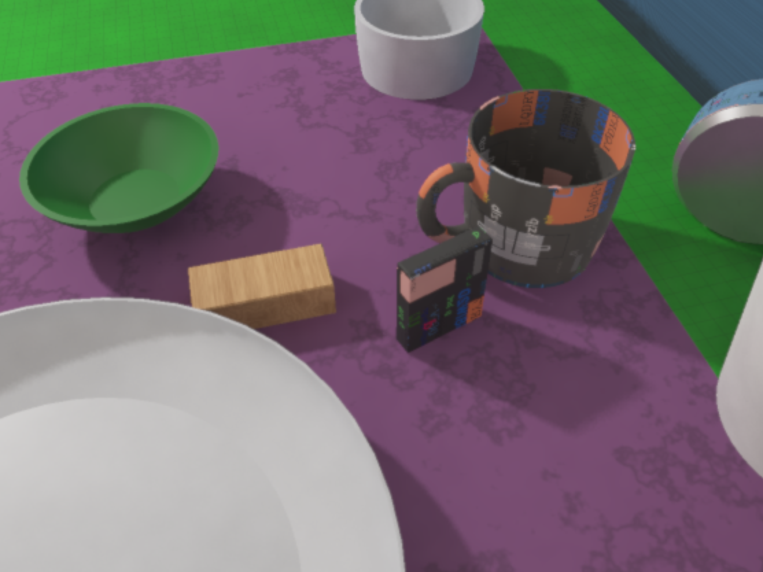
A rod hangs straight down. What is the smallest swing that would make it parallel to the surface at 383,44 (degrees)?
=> roughly 2°
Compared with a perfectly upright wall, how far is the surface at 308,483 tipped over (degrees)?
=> roughly 67°
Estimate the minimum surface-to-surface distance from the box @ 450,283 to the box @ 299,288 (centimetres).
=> roughly 3.5cm
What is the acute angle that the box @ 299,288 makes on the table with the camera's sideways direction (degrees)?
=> roughly 14°
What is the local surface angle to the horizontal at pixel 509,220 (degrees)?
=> roughly 88°
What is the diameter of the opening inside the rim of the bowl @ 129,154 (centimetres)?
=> roughly 10.1cm
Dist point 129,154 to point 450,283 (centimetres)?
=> roughly 22.8cm
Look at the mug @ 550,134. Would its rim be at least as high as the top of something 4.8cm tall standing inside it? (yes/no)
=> yes
